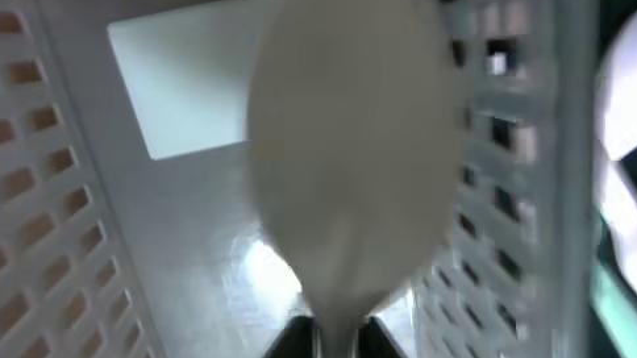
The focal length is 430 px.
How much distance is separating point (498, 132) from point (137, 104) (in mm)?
114

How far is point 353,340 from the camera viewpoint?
9.0cm

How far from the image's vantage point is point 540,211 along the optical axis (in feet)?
0.242

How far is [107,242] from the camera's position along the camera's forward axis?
0.486 feet

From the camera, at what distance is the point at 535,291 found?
0.258 ft

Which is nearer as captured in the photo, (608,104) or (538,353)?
(538,353)

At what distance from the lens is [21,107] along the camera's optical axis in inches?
4.71

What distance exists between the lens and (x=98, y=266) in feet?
0.462

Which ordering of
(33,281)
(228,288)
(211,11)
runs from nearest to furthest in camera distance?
1. (33,281)
2. (211,11)
3. (228,288)

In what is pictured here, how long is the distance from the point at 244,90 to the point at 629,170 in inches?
5.73

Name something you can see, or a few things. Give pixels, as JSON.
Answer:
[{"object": "white plastic spoon", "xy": [353, 175]}]

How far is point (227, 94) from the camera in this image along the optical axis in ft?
0.472

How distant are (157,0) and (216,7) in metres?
0.018

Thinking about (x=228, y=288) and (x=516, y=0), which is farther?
(x=228, y=288)

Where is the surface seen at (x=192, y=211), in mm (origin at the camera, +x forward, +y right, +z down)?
(157, -46, 12)

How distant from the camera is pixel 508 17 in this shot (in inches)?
2.89

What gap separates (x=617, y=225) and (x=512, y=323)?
10.0cm

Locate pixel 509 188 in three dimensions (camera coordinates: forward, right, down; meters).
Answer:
(0.081, 0.037, 0.002)
